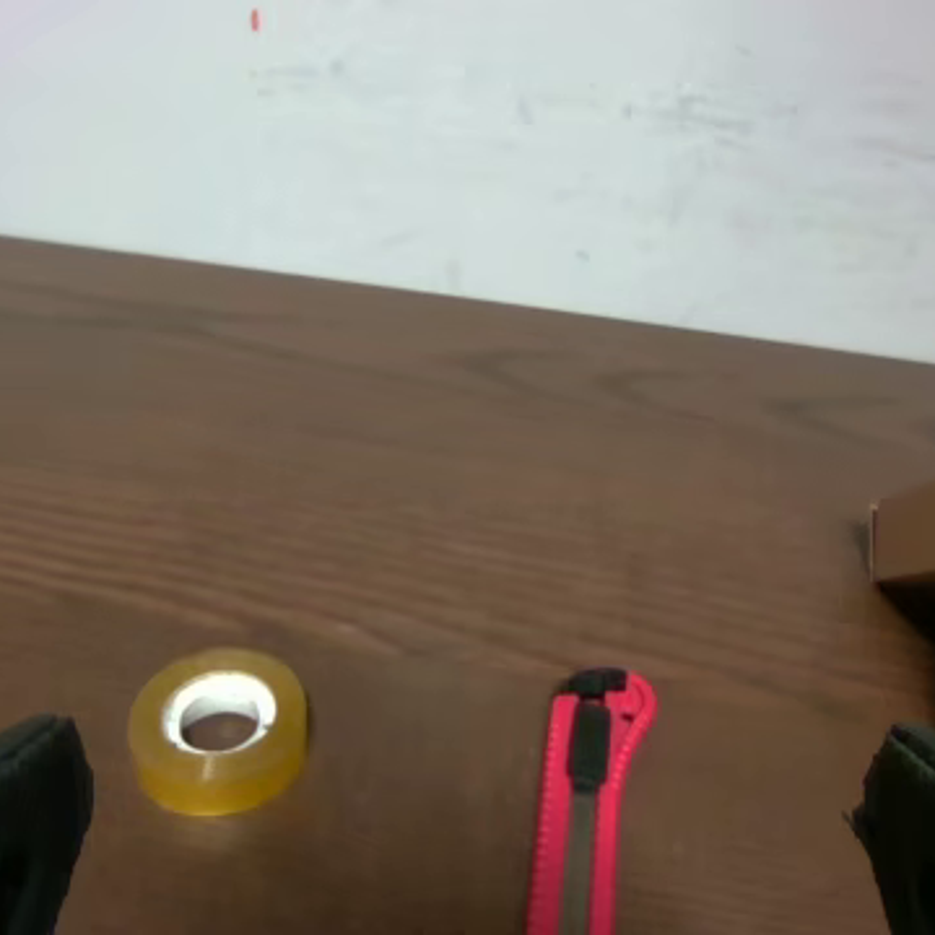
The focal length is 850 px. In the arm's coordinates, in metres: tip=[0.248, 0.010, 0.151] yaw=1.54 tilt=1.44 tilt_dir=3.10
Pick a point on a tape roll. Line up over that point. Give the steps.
Tape roll: at (196, 780)
Where the gripper would land: below the picture
Offset right in the picture ≈ -0.068 m
Offset up in the picture ≈ 0.101 m
Picture right, in the arm's axes = (cos(yaw), sin(yaw)) = (cos(1.54), sin(1.54)) = (0.031, 1.000)
Picture up, in the arm's axes = (-sin(yaw), cos(yaw)) = (-1.000, 0.031)
Move = offset right × picture right + offset up × picture up = -0.068 × (0.031, 1.000) + 0.101 × (-1.000, 0.031) = (-0.103, -0.065) m
Goal = tip + move = (0.248, 0.010) + (-0.103, -0.065) = (0.145, -0.055) m
Distance to move = √((-0.103)² + (-0.065)²) = 0.122 m
Lined up to begin with (within 0.02 m)? 0.122 ≥ 0.02, so no
